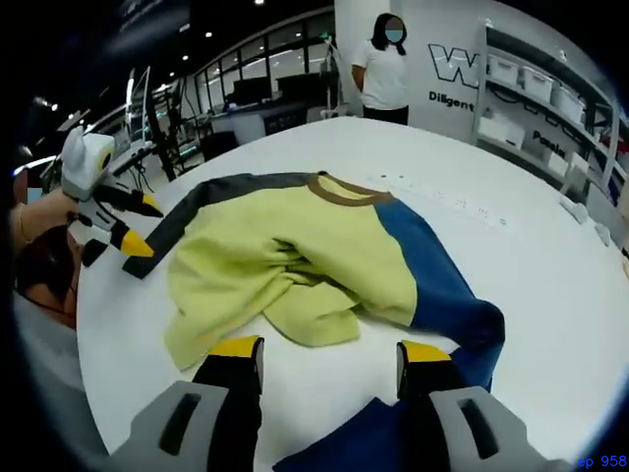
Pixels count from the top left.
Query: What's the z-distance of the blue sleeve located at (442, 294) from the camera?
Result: around 5.7 in
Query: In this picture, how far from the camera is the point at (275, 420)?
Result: around 4.0 in
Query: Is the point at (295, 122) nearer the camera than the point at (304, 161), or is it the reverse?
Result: the point at (304, 161)
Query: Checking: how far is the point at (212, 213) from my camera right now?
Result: around 11.0 in
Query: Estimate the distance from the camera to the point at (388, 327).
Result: around 6.1 in
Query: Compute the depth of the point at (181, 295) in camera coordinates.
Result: around 5.3 in
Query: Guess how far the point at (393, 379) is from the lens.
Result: around 4.9 in
